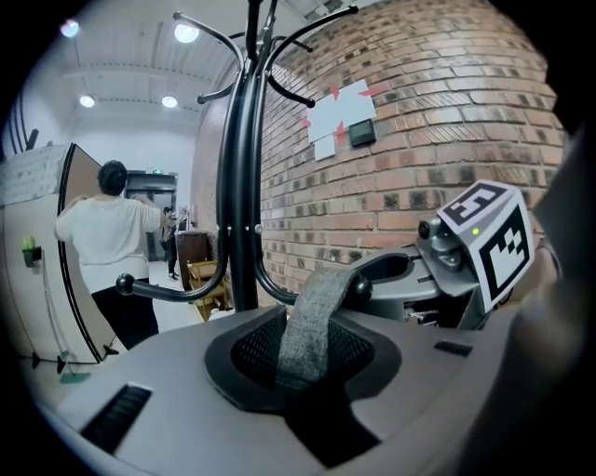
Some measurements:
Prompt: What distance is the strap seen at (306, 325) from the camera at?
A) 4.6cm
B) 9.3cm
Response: B

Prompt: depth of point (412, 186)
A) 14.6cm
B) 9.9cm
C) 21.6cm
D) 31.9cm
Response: D

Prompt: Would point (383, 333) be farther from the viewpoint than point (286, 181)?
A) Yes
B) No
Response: B

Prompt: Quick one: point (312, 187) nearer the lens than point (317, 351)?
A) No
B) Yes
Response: A

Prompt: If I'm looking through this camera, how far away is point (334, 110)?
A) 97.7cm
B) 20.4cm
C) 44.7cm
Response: C

